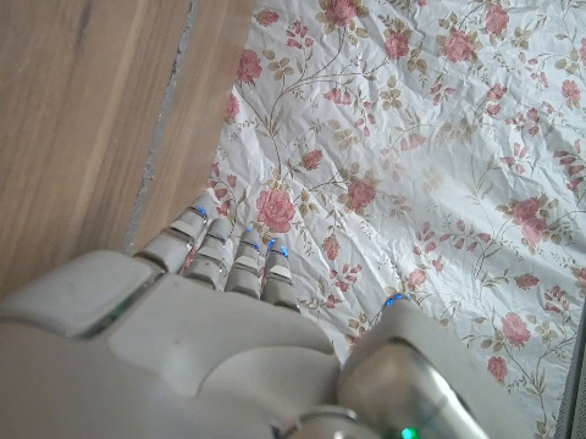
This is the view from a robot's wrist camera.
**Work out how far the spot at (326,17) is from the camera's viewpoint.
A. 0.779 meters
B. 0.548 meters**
B

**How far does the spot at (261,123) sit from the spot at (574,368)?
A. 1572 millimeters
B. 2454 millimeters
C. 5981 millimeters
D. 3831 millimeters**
A

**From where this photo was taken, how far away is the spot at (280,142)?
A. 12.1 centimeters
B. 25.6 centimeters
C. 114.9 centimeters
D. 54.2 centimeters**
D

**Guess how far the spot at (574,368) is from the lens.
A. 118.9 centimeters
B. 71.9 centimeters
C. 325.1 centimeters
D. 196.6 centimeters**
A

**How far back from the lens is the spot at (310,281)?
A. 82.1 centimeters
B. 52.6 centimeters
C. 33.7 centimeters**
B

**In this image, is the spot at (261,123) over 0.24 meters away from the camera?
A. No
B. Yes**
B

